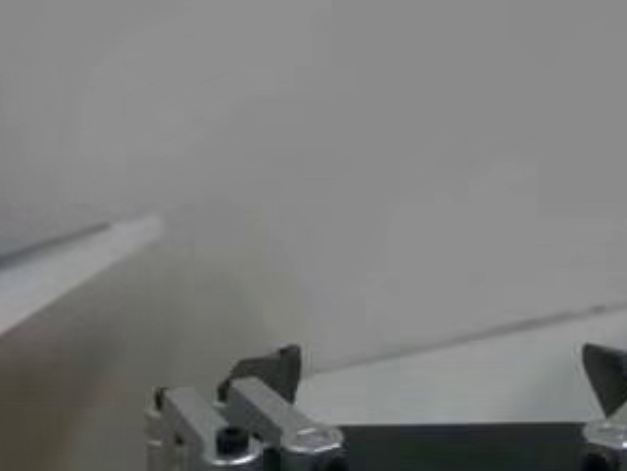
> Depth reading at the point at (422, 22)? Answer in centimetres. A rough figure will do. Spell it out.
sixty-six centimetres
> Estimate the true distance between the point at (422, 22) and the point at (281, 114). Answer in centimetres. A rough figure will do. Spell it out.
seventeen centimetres
> Find the depth of the point at (281, 114). Answer in centimetres. A rough figure will do. Spell it out.
seventy-one centimetres
> Quick one: depth of the point at (189, 223)? Answer in centimetres. A rough figure will do. Spell it out.
seventy-six centimetres
